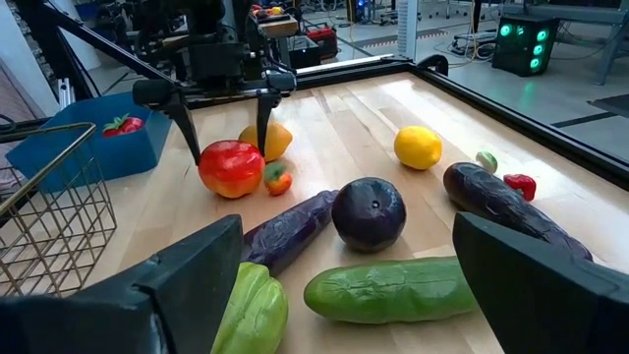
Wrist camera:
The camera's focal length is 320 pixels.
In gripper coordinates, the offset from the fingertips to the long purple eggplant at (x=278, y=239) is 4 centimeters to the left, 10 centimeters down and 15 centimeters forward.
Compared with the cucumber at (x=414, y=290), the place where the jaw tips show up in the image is higher.
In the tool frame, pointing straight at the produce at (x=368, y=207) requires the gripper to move down.
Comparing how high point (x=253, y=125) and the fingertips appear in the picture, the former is higher.
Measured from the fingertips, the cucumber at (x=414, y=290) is 14 centimeters away.
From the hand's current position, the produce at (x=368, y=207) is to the right.
